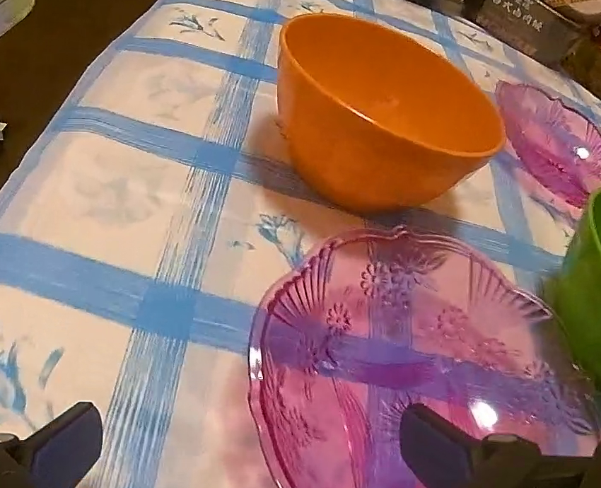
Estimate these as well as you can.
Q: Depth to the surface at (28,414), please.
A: 18 cm
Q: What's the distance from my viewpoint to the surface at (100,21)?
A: 131 cm
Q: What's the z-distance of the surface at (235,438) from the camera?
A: 20 cm
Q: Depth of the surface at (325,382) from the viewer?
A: 23 cm
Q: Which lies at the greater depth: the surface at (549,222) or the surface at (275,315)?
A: the surface at (549,222)
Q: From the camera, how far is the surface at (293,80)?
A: 27 cm
